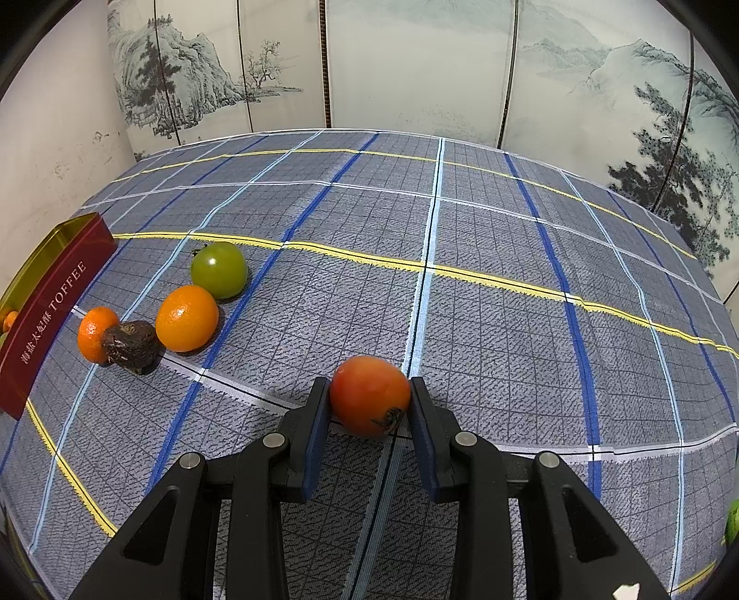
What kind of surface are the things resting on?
They are resting on a blue-grey checked cloth with yellow, white and blue stripes.
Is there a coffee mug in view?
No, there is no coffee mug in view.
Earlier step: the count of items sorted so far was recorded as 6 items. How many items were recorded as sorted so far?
The recorded count was 6 items.
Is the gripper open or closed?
Its jaws are partly open, with a round red fruit between them.
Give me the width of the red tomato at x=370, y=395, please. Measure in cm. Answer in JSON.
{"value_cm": 3.1}
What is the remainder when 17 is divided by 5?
The remainder is 2.
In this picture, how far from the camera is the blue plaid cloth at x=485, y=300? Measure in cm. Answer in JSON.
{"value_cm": 16.4}
